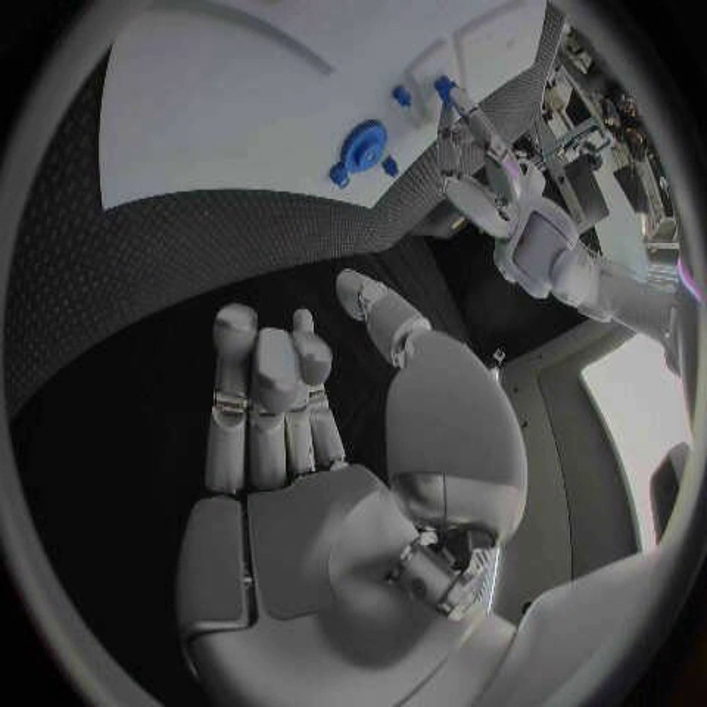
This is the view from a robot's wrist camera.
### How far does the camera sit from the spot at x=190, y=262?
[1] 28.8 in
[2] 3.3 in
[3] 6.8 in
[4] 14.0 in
[3] 6.8 in

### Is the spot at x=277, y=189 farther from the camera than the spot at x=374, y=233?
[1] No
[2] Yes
[1] No

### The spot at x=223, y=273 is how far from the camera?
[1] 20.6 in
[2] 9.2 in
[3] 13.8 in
[2] 9.2 in

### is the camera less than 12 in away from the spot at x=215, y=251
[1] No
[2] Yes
[2] Yes

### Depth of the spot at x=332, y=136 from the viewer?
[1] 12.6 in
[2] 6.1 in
[2] 6.1 in

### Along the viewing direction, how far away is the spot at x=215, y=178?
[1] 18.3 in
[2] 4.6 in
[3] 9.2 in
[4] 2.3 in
[2] 4.6 in

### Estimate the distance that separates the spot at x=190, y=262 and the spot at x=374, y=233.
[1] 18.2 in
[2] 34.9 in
[1] 18.2 in

